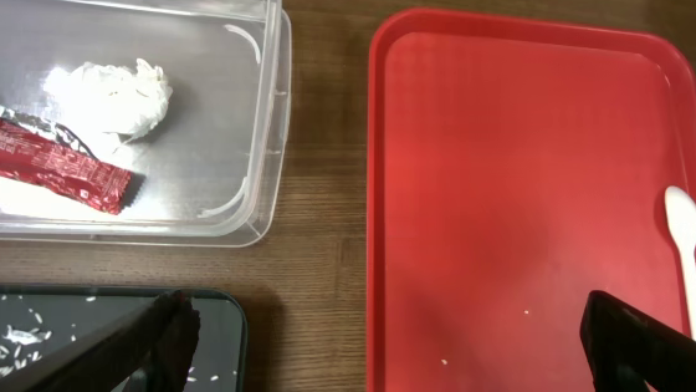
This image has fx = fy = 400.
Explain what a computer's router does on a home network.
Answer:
A router passes data between the devices on a home network and the internet.
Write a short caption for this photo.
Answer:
Trays and crumpled trash on a table
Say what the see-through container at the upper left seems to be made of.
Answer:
It seems to be made of clear plastic.
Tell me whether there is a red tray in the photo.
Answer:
Yes, there is.
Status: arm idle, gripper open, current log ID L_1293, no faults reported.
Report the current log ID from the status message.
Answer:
The current log ID is L_1293.
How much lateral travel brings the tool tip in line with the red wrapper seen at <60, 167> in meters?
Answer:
left: 0.212 meters
